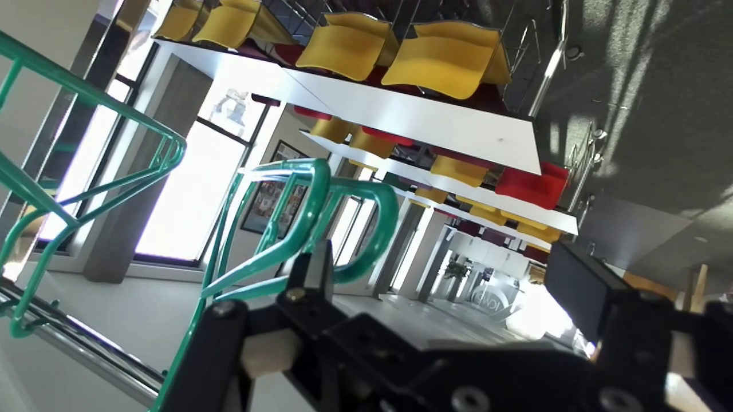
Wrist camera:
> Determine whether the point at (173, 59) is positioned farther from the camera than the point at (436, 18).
Yes.
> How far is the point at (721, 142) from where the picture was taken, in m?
2.61
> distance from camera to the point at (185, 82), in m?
3.76
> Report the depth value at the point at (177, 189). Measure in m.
4.51
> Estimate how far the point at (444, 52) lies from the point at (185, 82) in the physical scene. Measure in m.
2.92
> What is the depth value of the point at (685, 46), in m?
1.93
